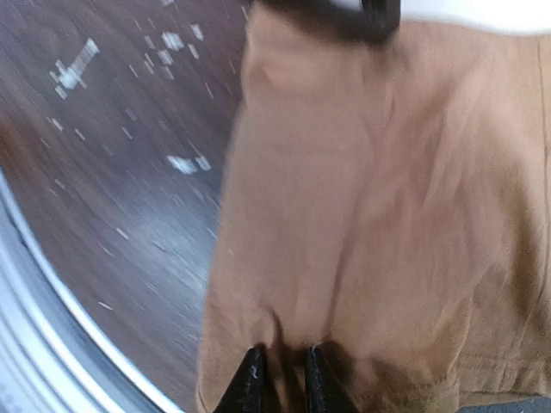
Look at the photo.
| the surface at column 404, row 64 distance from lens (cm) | 10.9 |
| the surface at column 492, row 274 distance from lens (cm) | 9.6 |
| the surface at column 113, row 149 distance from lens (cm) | 12.6 |
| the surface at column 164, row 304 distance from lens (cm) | 11.7 |
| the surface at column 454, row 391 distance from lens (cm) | 9.3 |
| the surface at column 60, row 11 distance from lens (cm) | 14.4 |
